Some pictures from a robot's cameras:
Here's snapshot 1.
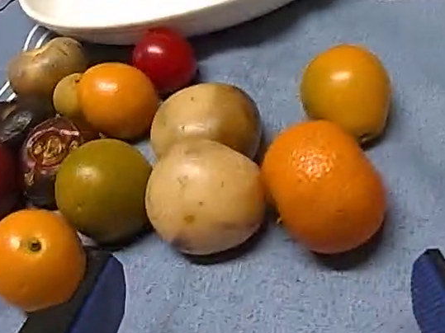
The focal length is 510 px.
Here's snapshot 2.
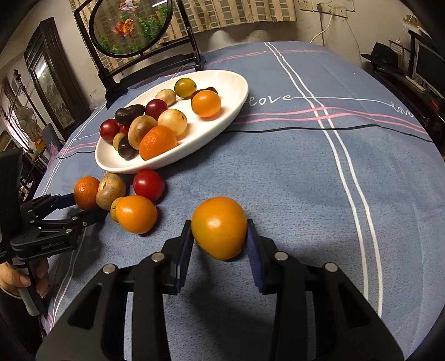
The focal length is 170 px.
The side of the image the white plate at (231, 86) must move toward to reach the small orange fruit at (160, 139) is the left.
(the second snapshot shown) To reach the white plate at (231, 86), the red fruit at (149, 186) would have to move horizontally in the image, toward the right.
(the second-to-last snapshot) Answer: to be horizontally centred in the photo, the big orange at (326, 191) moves left.
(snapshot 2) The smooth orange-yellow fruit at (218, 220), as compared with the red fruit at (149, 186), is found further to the right in the image.
